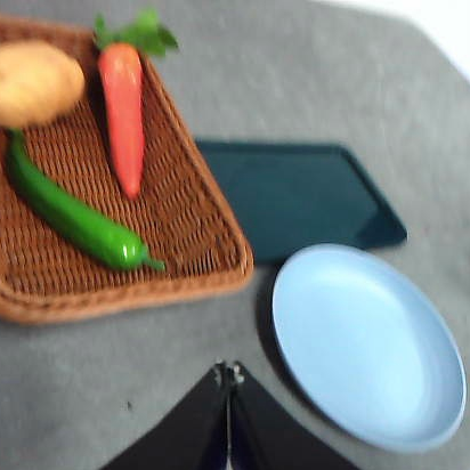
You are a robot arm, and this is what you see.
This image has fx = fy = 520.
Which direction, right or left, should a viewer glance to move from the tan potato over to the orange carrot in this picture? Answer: right
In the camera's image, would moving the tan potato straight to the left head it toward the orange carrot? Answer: no
